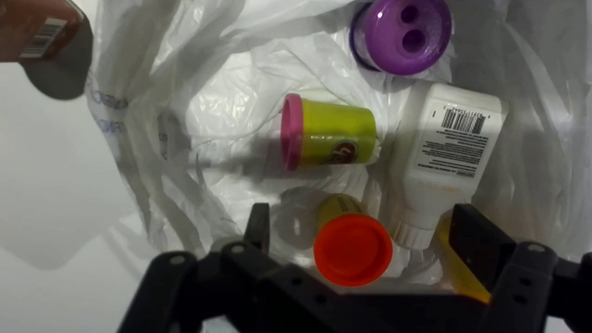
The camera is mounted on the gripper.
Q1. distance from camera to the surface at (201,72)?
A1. Measured from the camera, the surface at (201,72) is 8.9 inches away.

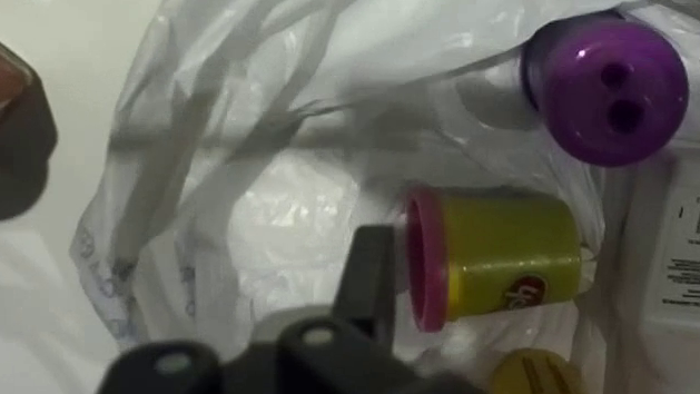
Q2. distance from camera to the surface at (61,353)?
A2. Measured from the camera, the surface at (61,353) is 13.5 inches away.

